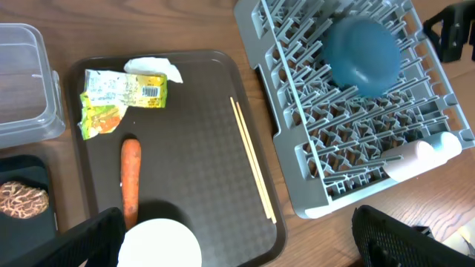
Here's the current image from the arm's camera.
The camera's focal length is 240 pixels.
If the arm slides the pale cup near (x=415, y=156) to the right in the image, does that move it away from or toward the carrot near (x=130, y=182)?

Away from

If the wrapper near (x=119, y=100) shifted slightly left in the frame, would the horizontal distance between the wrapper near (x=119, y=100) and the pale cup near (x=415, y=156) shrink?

No

